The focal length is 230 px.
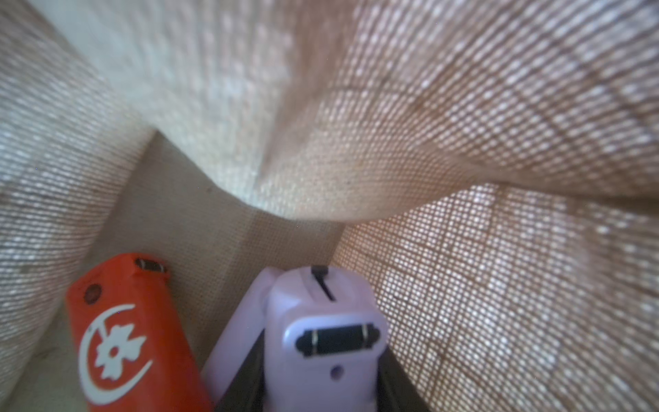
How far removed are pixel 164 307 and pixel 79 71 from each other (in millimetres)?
88

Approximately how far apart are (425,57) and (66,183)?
0.130 m

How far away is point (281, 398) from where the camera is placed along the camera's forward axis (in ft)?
0.211

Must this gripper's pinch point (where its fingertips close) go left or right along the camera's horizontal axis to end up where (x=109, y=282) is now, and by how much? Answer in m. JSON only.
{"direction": "left", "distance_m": 0.089}

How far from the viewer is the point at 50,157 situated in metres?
0.081

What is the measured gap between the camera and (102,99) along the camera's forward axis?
8.7cm

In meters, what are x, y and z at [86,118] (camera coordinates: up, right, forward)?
(0.030, -0.086, 0.085)

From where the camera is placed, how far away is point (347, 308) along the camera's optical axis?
0.223ft

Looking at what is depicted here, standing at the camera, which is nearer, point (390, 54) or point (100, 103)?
point (390, 54)

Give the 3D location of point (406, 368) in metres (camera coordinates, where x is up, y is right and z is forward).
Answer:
(-0.069, 0.039, 0.105)

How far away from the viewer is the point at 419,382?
0.101 m

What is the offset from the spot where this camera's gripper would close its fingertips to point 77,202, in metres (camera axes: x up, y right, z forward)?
(0.052, -0.102, 0.001)

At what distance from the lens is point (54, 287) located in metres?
0.107

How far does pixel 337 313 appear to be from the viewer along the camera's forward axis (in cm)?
6.6

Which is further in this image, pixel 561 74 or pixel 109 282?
pixel 109 282

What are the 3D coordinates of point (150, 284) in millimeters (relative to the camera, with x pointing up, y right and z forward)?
(-32, -75, 102)

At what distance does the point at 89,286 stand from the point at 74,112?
66mm

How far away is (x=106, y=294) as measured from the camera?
9.6 centimetres

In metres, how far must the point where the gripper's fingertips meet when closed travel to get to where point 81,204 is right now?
0.114

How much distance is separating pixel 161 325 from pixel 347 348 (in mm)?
80

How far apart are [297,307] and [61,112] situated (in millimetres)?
101

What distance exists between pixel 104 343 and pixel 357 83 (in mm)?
127

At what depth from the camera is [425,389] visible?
0.100m

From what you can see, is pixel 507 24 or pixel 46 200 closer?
pixel 507 24
